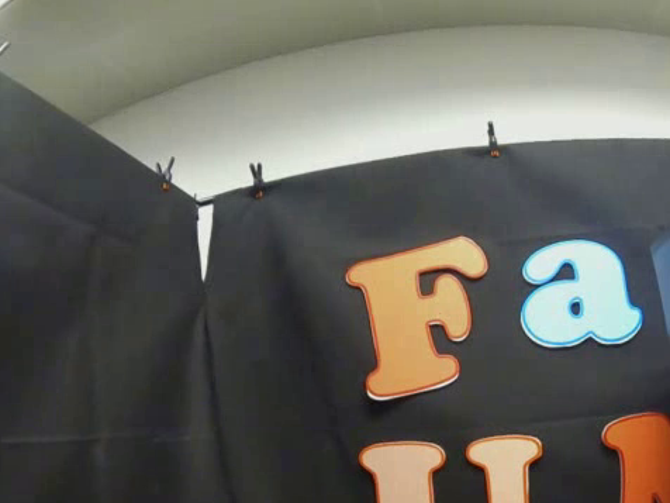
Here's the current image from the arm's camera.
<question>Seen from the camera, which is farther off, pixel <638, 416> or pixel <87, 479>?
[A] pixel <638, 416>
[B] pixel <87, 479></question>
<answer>A</answer>
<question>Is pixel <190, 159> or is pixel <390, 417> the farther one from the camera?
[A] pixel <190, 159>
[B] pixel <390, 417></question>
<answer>A</answer>
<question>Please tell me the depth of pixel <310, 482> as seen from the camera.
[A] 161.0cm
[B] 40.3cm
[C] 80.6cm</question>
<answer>C</answer>
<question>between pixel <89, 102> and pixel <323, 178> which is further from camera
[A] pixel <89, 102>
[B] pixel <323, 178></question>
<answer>A</answer>
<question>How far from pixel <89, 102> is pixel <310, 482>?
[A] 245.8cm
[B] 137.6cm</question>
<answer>A</answer>
